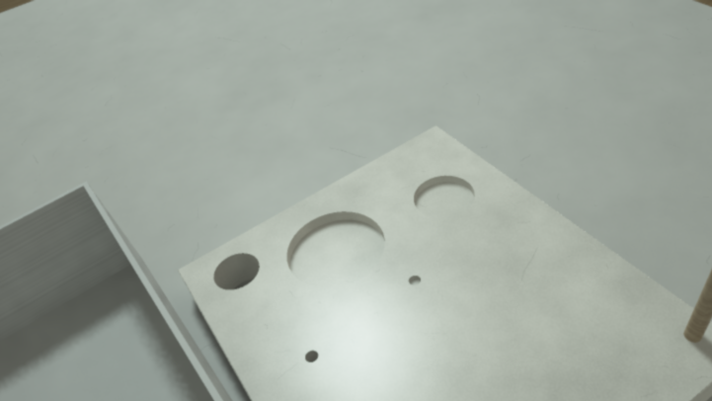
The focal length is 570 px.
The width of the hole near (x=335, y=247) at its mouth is 5.4 centimetres.
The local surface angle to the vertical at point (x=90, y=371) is 90°.
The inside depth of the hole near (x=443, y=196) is 0.5 centimetres.
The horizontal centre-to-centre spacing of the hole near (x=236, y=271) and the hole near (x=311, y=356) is 7.3 centimetres.
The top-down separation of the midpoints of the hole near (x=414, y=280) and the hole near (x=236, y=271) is 9.8 centimetres.
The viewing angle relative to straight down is 47°.
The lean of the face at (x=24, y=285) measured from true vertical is 0°.
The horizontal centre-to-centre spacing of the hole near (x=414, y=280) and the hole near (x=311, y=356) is 6.3 centimetres.
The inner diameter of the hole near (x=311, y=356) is 0.7 centimetres.
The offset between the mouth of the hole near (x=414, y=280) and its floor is 0.3 centimetres.
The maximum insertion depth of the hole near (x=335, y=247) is 0.7 centimetres.
